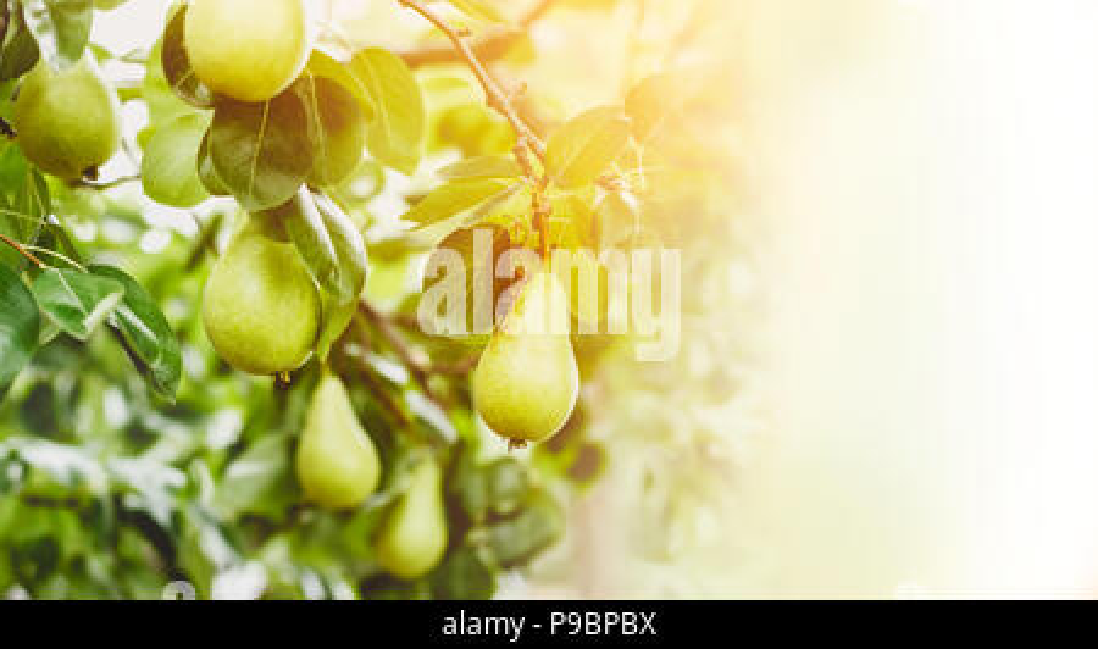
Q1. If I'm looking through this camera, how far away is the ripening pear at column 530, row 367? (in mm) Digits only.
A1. 799

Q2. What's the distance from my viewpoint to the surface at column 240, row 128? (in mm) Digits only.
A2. 770

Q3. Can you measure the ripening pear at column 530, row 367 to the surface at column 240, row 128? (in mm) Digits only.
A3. 200

